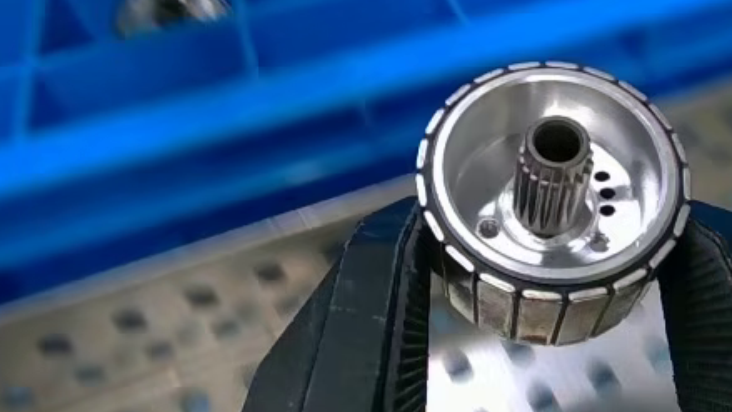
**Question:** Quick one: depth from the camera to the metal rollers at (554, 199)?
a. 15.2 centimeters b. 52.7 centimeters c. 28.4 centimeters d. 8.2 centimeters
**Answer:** d

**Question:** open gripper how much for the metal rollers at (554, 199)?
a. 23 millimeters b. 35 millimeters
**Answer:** b

